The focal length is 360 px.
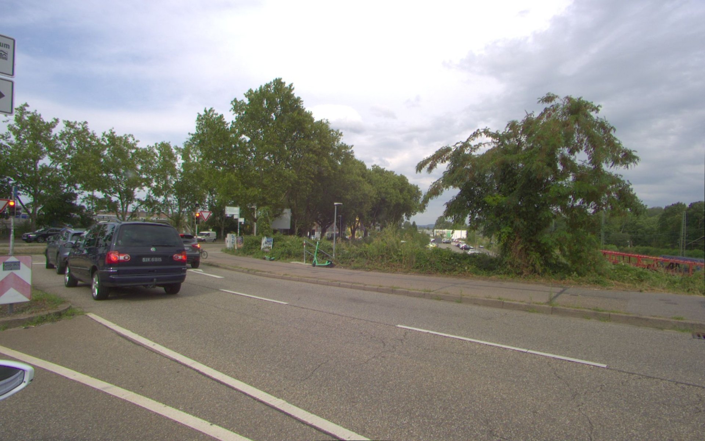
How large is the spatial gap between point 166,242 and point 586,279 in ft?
37.6

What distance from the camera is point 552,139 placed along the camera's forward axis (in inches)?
341

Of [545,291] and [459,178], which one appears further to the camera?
[459,178]

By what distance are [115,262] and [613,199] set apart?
12888 millimetres

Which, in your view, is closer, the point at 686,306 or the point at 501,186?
the point at 686,306

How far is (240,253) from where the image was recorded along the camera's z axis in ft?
84.4

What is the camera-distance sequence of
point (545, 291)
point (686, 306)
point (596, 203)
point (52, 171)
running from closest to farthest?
point (686, 306), point (545, 291), point (596, 203), point (52, 171)

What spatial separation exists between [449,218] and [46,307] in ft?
38.9

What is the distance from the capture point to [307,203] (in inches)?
2260

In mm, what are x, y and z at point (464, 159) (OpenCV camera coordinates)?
(3635, -2124, 11716)

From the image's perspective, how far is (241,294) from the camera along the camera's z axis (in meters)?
9.21

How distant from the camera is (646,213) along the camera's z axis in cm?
1015

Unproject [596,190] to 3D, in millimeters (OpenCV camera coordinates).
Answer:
(6859, -1000, 10164)

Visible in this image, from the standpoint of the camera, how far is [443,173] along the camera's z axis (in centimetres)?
1149

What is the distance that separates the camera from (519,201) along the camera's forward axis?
445 inches

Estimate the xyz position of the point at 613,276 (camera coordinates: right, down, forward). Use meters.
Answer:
(7.60, 1.37, 10.50)

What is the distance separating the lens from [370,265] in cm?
1524

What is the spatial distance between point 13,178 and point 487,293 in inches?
2050

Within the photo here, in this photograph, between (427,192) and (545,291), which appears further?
(427,192)

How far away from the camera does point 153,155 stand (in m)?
55.8

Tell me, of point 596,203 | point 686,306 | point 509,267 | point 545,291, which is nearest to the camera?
point 686,306

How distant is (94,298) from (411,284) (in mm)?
7904

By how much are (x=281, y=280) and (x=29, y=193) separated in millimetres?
47099
